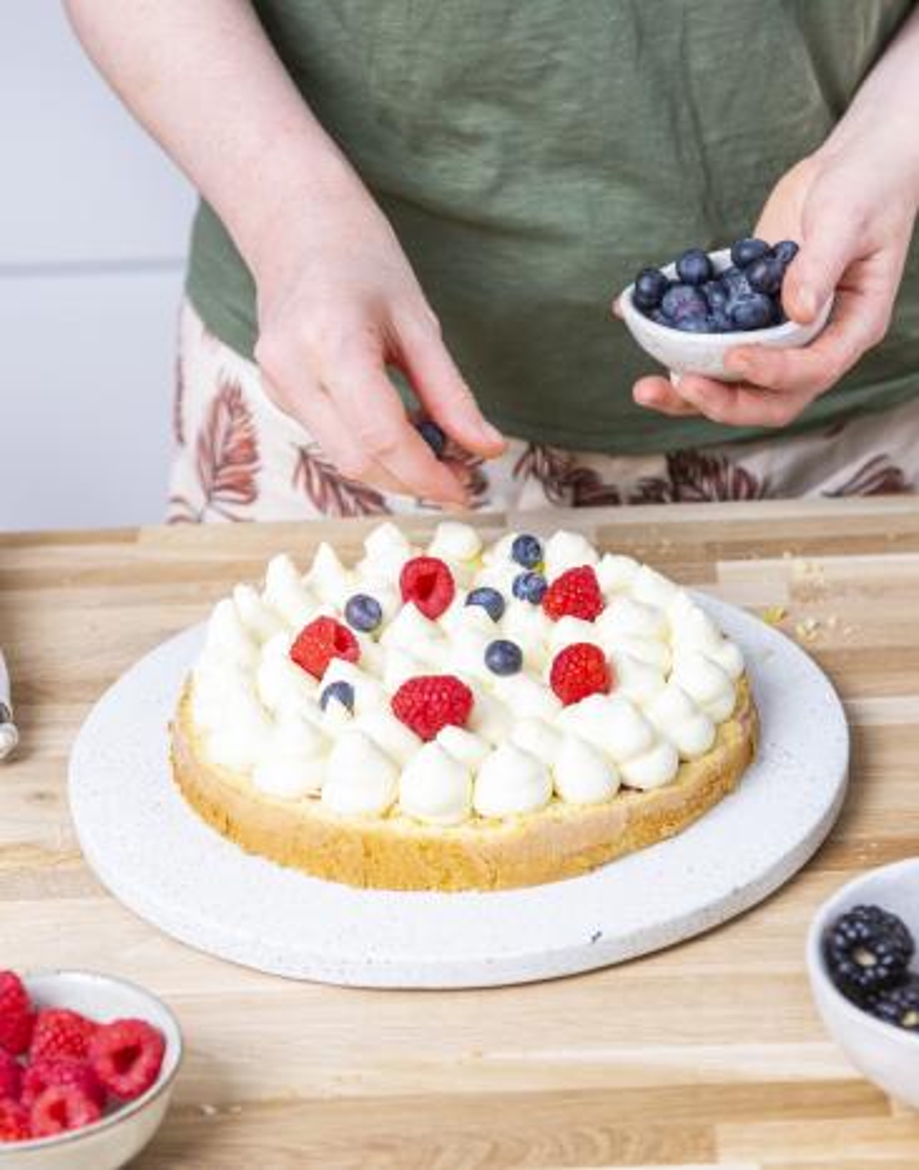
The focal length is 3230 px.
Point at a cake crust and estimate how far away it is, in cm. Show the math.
Position in the image: (468, 839)
Edges: (217, 829), (739, 779)
Span in pixels = sqrt((739 - 217)^2 + (829 - 779)^2) = 524 px
Real span: about 19.7 cm
Distance from the camera = focal length * real span / span in pixels = 3230 * 19.7 / 524 = 121.4 cm
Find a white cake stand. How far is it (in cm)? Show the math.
Position in the image: (455, 922)
Edges: (94, 862), (824, 832)
Span in pixels = sqrt((824 - 94)^2 + (862 - 832)^2) = 731 px
Real span: about 27.4 cm
Distance from the camera = focal length * real span / span in pixels = 3230 * 27.4 / 731 = 121.1 cm
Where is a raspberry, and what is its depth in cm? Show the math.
Position in the image: (433, 704)
Edges: (392, 706), (470, 701)
Span in pixels = sqrt((470 - 392)^2 + (706 - 701)^2) = 78 px
Real span: about 3.0 cm
Distance from the camera = focal length * real span / span in pixels = 3230 * 3.0 / 78 = 124.2 cm
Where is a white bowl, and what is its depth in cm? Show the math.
Position in the image: (711, 345)
Edges: (628, 330), (814, 335)
Span in pixels = sqrt((814 - 628)^2 + (335 - 330)^2) = 186 px
Real span: about 7.7 cm
Distance from the camera = focal length * real span / span in pixels = 3230 * 7.7 / 186 = 133.7 cm
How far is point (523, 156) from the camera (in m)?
1.454
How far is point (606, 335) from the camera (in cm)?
152.1
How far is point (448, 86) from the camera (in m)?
1.438
